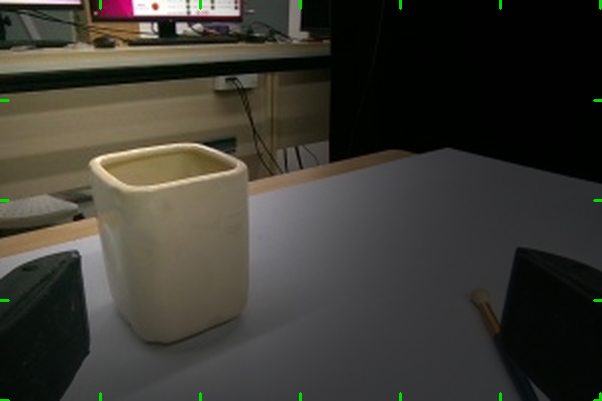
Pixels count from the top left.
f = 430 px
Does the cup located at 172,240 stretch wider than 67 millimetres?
yes

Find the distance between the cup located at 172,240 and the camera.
about 251 millimetres

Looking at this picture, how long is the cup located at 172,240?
about 131 millimetres

